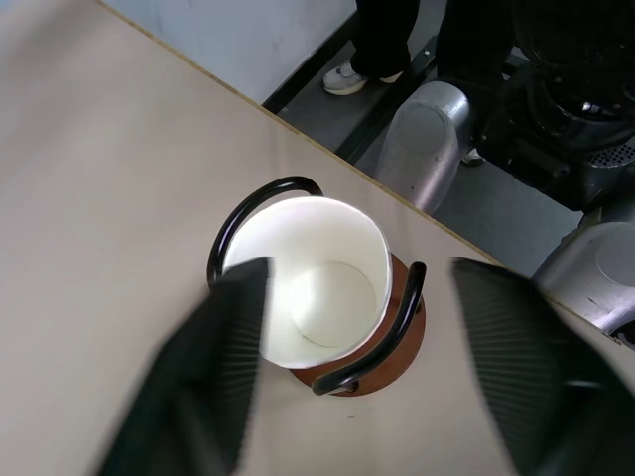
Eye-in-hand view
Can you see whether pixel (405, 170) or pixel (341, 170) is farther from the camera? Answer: pixel (405, 170)
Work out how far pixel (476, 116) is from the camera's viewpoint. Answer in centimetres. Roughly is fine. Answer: about 41 centimetres
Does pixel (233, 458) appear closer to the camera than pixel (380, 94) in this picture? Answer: yes
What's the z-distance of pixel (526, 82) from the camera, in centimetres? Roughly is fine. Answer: about 35 centimetres
